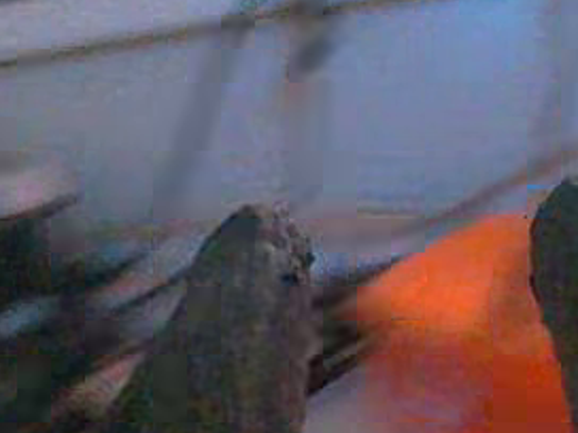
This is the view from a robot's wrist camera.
Distance from camera: which is greater, point <430, 41> or point <228, 251>?
Answer: Point <430, 41>
Is point <545, 274> further back in the scene than point <330, 130>?
Answer: Nope
what's the real distance point <330, 130> to point <545, 274>
Answer: 45.6 centimeters
Which is the more faraway one, point <309, 96> or point <294, 385>?
Answer: Point <309, 96>
What is the distance between point <228, 251> and point <309, 96>, measured point to point?
Answer: 46.6 centimeters
